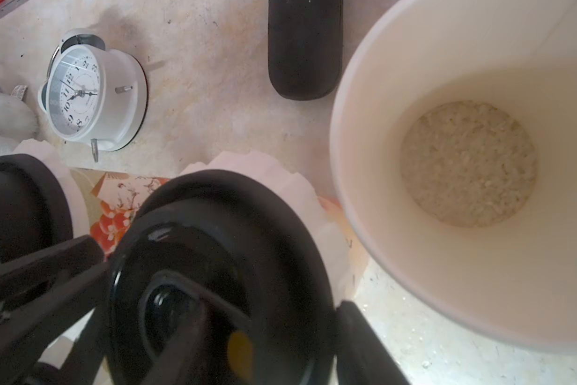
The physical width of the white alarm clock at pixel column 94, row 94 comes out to 12.8 centimetres.
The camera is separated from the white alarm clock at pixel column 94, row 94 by 35.4 centimetres.
